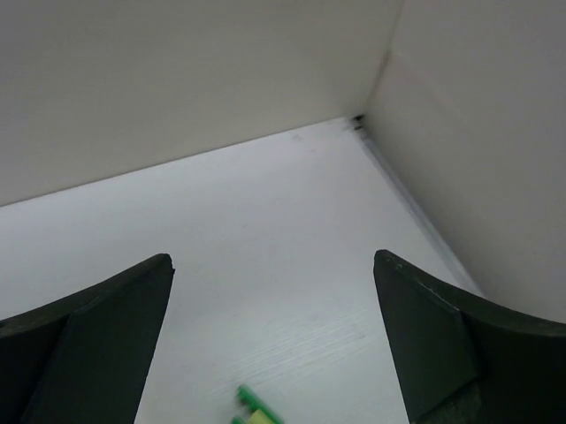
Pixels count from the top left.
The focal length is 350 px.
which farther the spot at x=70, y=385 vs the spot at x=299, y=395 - The spot at x=299, y=395.
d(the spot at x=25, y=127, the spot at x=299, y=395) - 0.489 metres.
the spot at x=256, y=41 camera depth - 0.483 metres.
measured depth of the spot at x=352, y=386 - 0.428 metres.
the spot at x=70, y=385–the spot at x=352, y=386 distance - 0.411 metres.
